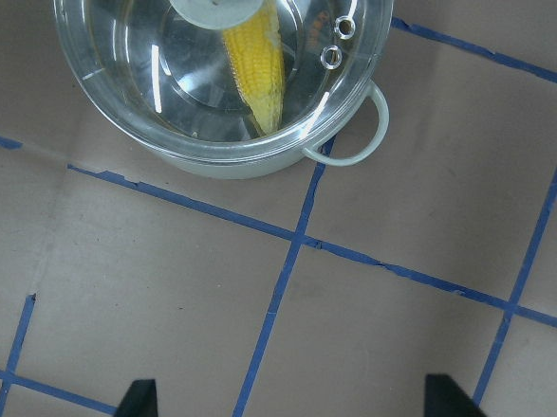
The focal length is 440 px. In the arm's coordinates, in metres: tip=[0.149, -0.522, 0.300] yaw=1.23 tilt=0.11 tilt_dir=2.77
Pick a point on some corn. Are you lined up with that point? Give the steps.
Corn: pixel (251, 42)
Where the gripper would land: (267, 282)
Offset right in the image: about -0.011 m
Offset up in the image: about 0.208 m
Image right, in the arm's axes = (cos(yaw), sin(yaw)) = (cos(1.23), sin(1.23)) = (0.334, 0.942)
Image up, in the arm's axes = (-sin(yaw), cos(yaw)) = (-0.942, 0.334)
Move = offset right * image right + offset up * image up = -0.011 * (0.334, 0.942) + 0.208 * (-0.942, 0.334) = (-0.200, 0.059) m
Goal = tip + move = (0.149, -0.522) + (-0.200, 0.059) = (-0.051, -0.463) m
Distance to move = sqrt((-0.200)^2 + 0.059^2) = 0.209 m
Lined up (within 0.02 m)? 0.209 >= 0.02, so no
